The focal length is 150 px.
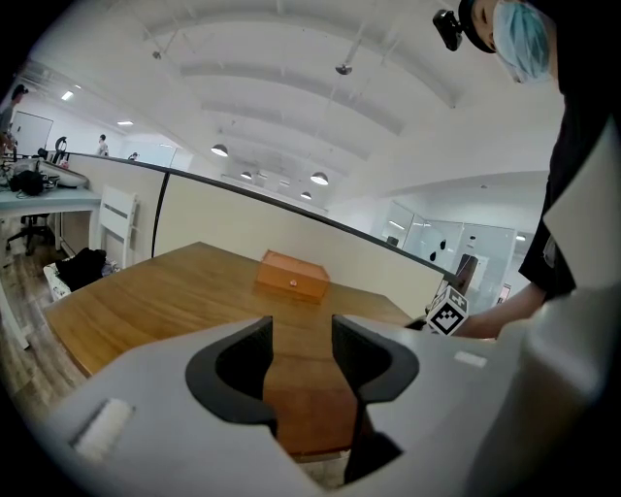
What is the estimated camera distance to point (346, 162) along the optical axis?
159.33 inches

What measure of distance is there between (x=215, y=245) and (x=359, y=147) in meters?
4.17

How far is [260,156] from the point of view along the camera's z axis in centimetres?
469.8

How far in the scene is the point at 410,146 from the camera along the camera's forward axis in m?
2.15

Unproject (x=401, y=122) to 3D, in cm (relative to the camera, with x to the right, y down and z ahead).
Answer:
(193.7, -262.3, 221.7)

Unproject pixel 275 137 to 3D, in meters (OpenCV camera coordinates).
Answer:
(-1.017, -3.298, 3.729)

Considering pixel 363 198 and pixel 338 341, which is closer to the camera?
pixel 338 341

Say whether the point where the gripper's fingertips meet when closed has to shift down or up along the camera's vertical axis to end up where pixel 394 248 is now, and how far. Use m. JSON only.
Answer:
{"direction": "up", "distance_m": 0.049}

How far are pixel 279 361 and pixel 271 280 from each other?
0.927 ft

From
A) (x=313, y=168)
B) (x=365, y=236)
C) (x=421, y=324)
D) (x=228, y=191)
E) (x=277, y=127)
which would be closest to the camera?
(x=421, y=324)

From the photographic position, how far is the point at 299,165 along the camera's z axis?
188.59 inches

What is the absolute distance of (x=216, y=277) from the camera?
38.1 cm

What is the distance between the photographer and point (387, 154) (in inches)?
113.98

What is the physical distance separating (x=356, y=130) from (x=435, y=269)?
11.711ft

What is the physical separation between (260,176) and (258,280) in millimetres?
6363

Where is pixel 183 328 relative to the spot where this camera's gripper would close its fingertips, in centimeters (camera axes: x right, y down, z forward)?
(-21.9, 8.4, 7.3)

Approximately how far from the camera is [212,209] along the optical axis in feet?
1.84

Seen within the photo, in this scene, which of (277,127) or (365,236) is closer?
(365,236)

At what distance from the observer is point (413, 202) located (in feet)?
10.51

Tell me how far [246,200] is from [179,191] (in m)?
0.34

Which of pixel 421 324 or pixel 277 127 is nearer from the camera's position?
pixel 421 324

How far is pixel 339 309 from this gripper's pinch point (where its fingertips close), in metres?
0.39

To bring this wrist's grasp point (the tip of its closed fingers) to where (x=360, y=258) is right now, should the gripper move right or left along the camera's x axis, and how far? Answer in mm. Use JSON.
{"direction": "right", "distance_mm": 248}

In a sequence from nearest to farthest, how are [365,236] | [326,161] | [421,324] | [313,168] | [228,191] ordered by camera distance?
[421,324]
[228,191]
[365,236]
[326,161]
[313,168]

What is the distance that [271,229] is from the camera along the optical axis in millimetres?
615

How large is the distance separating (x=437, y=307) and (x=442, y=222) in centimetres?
455.7

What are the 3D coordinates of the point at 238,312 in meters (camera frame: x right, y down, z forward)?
(-0.155, 0.142, 0.287)
